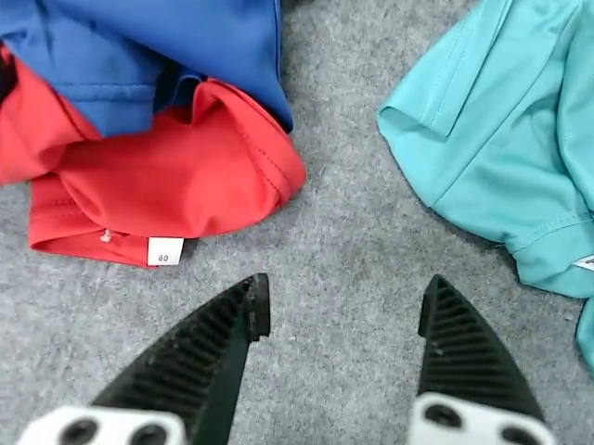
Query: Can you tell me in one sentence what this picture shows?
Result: Crumpled red, blue and teal fabric items lie on a gray speckled surface, with two black gripper fingers reaching in from the bottom.
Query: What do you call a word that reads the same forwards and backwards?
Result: A palindrome
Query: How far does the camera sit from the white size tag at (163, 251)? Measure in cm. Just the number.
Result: 20.2
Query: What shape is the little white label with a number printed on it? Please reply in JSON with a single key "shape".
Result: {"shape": "rectangular"}
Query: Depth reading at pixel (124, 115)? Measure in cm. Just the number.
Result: 14.5
